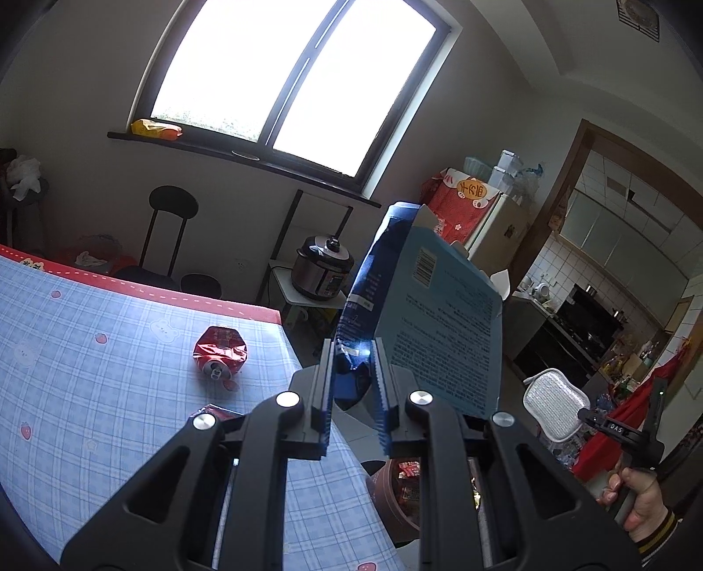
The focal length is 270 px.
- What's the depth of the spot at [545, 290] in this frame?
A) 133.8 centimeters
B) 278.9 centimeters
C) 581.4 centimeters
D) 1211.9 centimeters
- B
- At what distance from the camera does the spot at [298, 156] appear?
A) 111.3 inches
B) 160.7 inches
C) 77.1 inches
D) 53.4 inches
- D
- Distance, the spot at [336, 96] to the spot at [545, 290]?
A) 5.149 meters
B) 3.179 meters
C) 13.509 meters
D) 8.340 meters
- B
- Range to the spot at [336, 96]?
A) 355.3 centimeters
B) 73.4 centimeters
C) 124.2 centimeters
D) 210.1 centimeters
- C
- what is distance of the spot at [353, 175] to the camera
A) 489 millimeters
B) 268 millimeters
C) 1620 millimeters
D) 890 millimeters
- C
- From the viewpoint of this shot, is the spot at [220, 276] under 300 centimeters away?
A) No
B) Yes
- B
